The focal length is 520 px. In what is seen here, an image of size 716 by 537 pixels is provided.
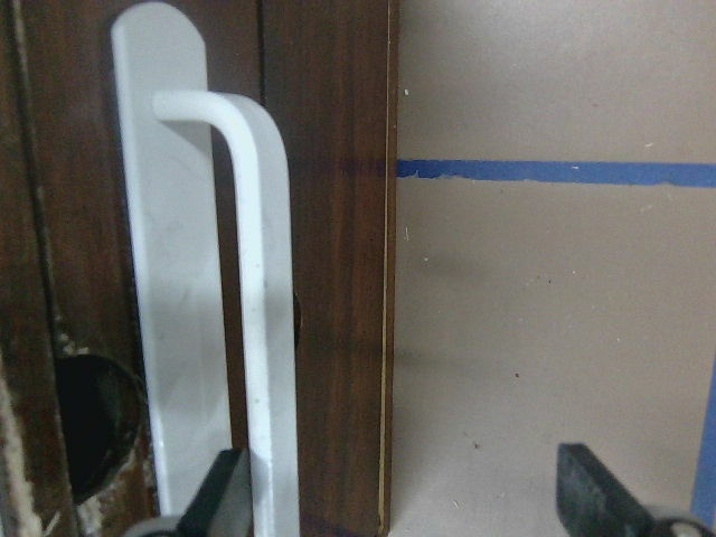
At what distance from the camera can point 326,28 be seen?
7.99 inches

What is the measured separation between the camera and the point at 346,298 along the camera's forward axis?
0.243 metres

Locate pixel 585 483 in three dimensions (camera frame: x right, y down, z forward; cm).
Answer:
(5.5, 5.2, 12.6)

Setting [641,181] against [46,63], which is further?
[641,181]

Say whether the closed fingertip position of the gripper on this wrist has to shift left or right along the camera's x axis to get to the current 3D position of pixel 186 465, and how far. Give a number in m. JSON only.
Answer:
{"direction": "left", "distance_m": 0.063}

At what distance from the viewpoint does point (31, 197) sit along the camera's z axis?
0.361 feet

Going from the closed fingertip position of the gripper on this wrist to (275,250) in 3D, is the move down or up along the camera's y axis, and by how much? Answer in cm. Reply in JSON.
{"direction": "up", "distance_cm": 6.3}

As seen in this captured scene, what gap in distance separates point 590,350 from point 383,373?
10.8cm

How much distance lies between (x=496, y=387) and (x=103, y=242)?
216 mm

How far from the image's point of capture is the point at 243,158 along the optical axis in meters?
0.121

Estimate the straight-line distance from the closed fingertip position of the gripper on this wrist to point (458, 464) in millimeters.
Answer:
155

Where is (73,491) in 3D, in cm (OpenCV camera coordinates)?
(-7.1, 5.5, 12.7)

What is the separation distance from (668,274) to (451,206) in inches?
4.12

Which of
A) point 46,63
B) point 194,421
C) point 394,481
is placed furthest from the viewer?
point 394,481

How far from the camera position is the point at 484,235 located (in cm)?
26.6

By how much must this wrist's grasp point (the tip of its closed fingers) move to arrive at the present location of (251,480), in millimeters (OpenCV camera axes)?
(-42, 1, -16)

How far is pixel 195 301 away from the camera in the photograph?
146mm

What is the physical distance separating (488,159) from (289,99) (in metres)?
0.114

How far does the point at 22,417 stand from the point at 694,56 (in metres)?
0.262

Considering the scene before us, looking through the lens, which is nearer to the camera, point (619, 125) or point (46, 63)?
point (46, 63)

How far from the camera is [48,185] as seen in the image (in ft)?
0.370

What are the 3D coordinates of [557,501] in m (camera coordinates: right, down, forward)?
(0.057, 0.066, 0.148)

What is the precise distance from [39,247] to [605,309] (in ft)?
0.756

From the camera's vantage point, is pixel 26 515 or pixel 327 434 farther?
pixel 327 434

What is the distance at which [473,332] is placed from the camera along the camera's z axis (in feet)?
0.916

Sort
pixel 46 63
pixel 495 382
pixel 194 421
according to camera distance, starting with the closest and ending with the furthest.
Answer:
pixel 46 63 → pixel 194 421 → pixel 495 382

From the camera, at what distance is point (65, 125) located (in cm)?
11.4
